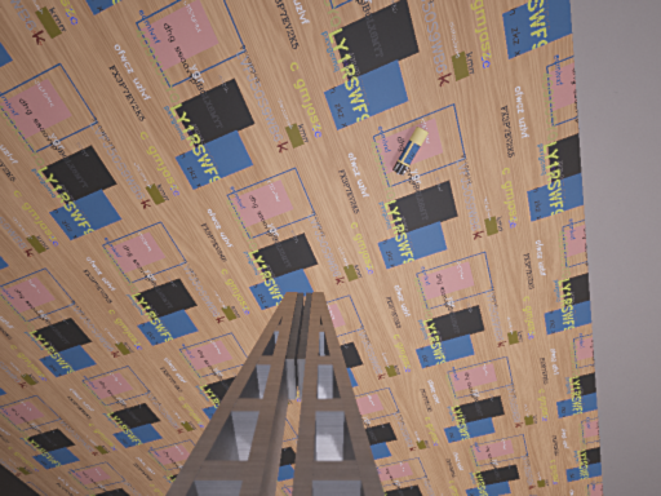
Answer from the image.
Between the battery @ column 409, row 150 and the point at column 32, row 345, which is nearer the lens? The battery @ column 409, row 150
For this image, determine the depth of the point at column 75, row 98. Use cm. 32.6 centimeters
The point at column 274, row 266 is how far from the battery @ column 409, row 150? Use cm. 21.5 centimeters
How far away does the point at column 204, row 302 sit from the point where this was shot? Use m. 0.426 meters
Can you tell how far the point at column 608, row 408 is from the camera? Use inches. 54.9 inches
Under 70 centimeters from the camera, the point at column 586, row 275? Yes
